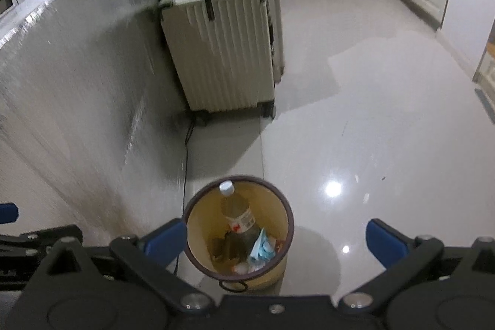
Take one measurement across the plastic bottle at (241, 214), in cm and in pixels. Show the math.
True size ≈ 6.2 cm
Edges: (227, 222), (250, 210)
Size in the image = √((250 − 227)² + (222 − 210)²) = 26 px
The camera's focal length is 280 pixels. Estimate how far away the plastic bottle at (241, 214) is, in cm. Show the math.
Depth = focal length × true size ÷ size in the image = 280 × 6.2 ÷ 26 = 66.8 cm
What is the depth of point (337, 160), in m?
0.977
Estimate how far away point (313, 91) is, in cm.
122.3
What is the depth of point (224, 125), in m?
1.121
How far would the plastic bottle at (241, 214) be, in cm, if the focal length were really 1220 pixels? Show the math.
Depth = focal length × true size ÷ size in the image = 1220 × 6.2 ÷ 26 = 290.9 cm
